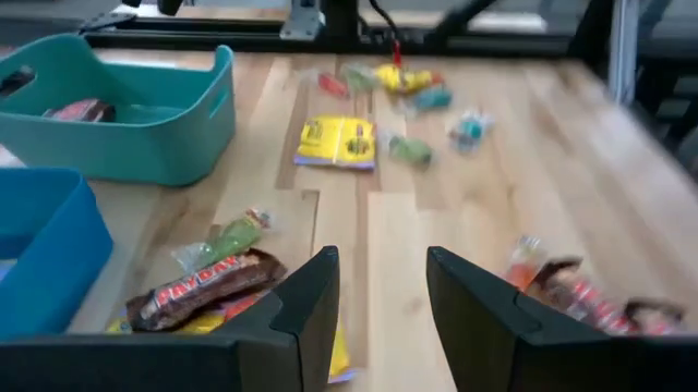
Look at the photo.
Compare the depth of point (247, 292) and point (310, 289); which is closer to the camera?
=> point (310, 289)
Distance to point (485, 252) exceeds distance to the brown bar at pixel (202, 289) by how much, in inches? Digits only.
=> 2.1
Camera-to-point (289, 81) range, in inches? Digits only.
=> 18.0
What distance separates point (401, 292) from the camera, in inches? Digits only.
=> 10.1
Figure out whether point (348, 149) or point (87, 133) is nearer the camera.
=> point (87, 133)
